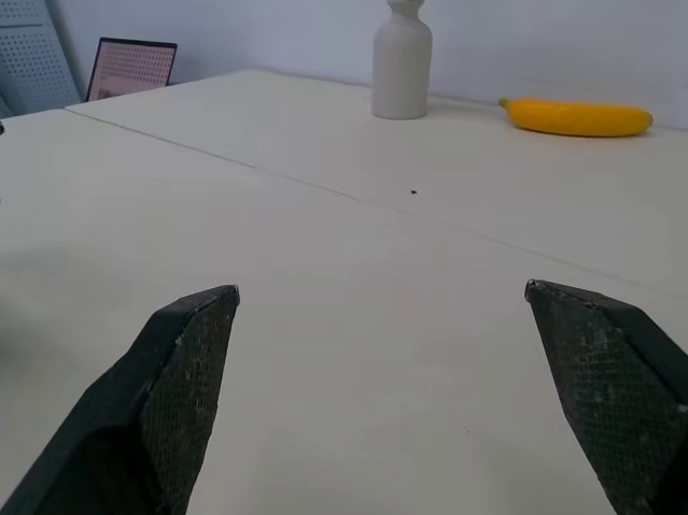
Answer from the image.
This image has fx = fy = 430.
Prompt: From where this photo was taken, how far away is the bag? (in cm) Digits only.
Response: Not in frame

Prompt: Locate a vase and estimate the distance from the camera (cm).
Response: column 404, row 60, 55.6 cm

